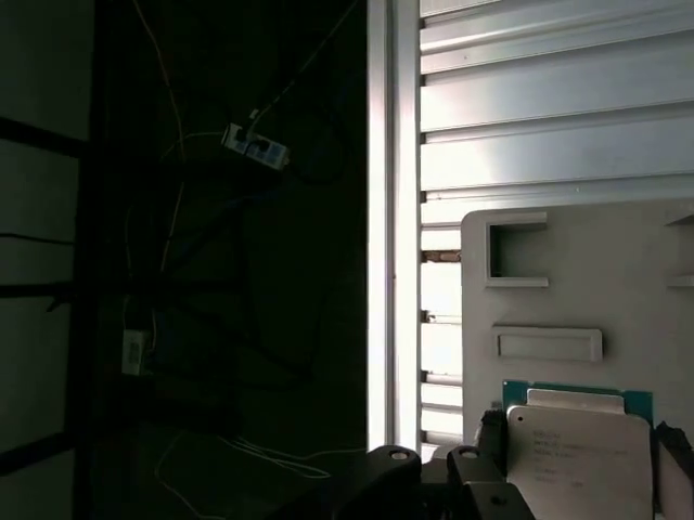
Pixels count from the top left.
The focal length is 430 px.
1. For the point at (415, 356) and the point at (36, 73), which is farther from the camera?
the point at (36, 73)
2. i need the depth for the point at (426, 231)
26.2 centimetres
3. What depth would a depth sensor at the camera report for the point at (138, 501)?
133.9 centimetres
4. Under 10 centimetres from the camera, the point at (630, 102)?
no
